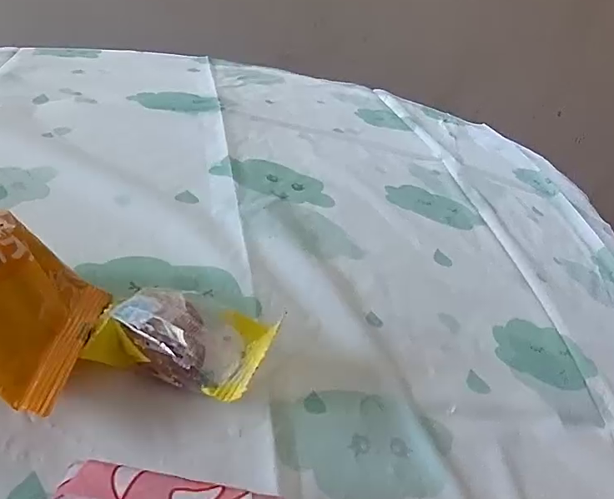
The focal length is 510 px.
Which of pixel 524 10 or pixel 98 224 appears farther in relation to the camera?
pixel 524 10

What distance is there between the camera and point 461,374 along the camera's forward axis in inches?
7.82

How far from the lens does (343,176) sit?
12.29 inches

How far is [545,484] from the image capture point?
166mm

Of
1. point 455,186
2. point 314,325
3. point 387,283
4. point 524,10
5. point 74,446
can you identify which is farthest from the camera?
point 524,10

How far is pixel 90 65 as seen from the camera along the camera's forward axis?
0.393m

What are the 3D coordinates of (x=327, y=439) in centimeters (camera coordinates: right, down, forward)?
(0.8, 5.8, 15.2)

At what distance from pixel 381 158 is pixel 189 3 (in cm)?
82.9

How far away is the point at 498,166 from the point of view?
1.468ft

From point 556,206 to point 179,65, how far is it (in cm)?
34.8

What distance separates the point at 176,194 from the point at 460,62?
1097 millimetres

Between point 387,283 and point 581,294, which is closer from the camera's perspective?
point 387,283

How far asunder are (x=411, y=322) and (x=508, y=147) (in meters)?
0.380

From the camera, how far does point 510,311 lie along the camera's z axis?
9.91 inches

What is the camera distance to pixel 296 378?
0.169 m

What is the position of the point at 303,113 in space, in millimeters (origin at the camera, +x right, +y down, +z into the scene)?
(2, -106, 393)

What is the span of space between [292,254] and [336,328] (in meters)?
0.045

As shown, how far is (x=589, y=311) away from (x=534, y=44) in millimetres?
1092

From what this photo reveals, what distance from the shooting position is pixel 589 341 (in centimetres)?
26.1

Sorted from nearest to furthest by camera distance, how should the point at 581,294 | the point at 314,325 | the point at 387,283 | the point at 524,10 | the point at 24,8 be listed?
the point at 314,325
the point at 387,283
the point at 581,294
the point at 24,8
the point at 524,10

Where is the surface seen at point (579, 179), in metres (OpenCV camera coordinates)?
(0.813, -0.249, 1.362)

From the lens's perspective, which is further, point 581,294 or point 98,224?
point 581,294

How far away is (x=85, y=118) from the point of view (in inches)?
11.70
